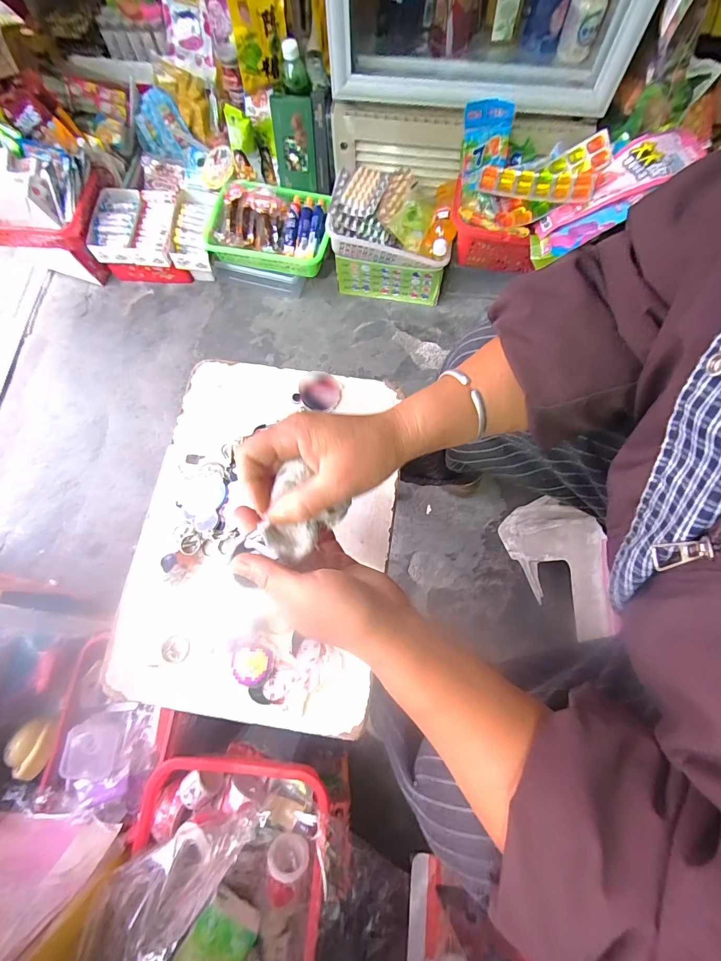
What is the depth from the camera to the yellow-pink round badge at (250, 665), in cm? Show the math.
Edge pixels: (231, 666), (273, 666)
Actual size parallel to the image plane ≈ 3.6 cm
Size in the image = 273 - 231 = 42 px
Focal length ≈ 390 px
Depth = focal length × actual size / size in the image = 390 × 3.6 / 42 = 33.4 cm
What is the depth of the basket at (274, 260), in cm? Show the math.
Edge pixels: (204, 238), (328, 238)
Actual size parallel to the image plane ≈ 28.4 cm
Size in the image = 328 - 204 = 124 px
Depth = focal length × actual size / size in the image = 390 × 28.4 / 124 = 89.3 cm
